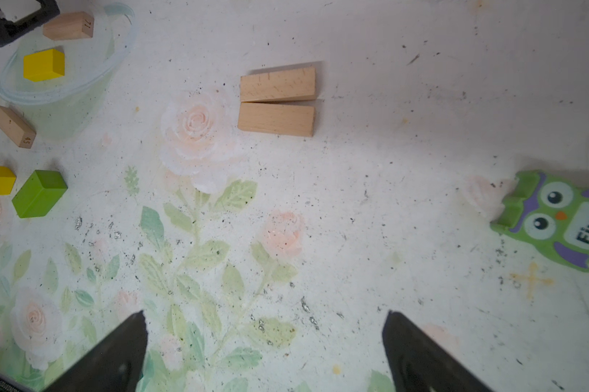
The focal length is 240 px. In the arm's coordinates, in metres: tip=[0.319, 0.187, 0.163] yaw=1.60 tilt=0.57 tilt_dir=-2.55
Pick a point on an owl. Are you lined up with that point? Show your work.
Owl: pixel (534, 220)
Spot straight below the gripper: (313, 243)
Gap right in the picture ~ 0.159 m
Gap up in the picture ~ 0.029 m
Picture right, in the arm's axes = (cos(yaw), sin(yaw)) = (cos(1.60), sin(1.60)) = (-0.029, 1.000)
Picture up, in the arm's axes = (-sin(yaw), cos(yaw)) = (-1.000, -0.029)
Move = gap right * picture right + gap up * picture up = 0.159 * (-0.029, 1.000) + 0.029 * (-1.000, -0.029) = (-0.034, 0.158) m
Target = tip + move = (0.319, 0.187) + (-0.034, 0.158) = (0.285, 0.345) m
Length of the move = sqrt((-0.034)**2 + 0.158**2) = 0.162 m
Lined up (within 0.02 m)? 0.162 >= 0.02, so no
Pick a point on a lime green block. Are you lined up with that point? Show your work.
Lime green block: pixel (44, 189)
Spot straight below the gripper: (313, 243)
Gap right in the picture ~ -0.337 m
Gap up in the picture ~ 0.051 m
Picture right, in the arm's axes = (cos(yaw), sin(yaw)) = (cos(1.60), sin(1.60)) = (-0.029, 1.000)
Picture up, in the arm's axes = (-sin(yaw), cos(yaw)) = (-1.000, -0.029)
Move = gap right * picture right + gap up * picture up = -0.337 * (-0.029, 1.000) + 0.051 * (-1.000, -0.029) = (-0.041, -0.338) m
Target = tip + move = (0.319, 0.187) + (-0.041, -0.338) = (0.278, -0.151) m
Length of the move = sqrt((-0.041)**2 + (-0.338)**2) = 0.340 m
Lined up (within 0.02 m)? 0.340 >= 0.02, so no
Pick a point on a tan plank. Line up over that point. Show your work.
Tan plank: pixel (290, 85)
Spot straight below the gripper: (313, 243)
Gap right in the picture ~ -0.019 m
Gap up in the picture ~ 0.142 m
Picture right, in the arm's axes = (cos(yaw), sin(yaw)) = (cos(1.60), sin(1.60)) = (-0.029, 1.000)
Picture up, in the arm's axes = (-sin(yaw), cos(yaw)) = (-1.000, -0.029)
Move = gap right * picture right + gap up * picture up = -0.019 * (-0.029, 1.000) + 0.142 * (-1.000, -0.029) = (-0.141, -0.023) m
Target = tip + move = (0.319, 0.187) + (-0.141, -0.023) = (0.178, 0.164) m
Length of the move = sqrt((-0.141)**2 + (-0.023)**2) = 0.143 m
Lined up before moving (within 0.02 m)? 0.143 >= 0.02, so no
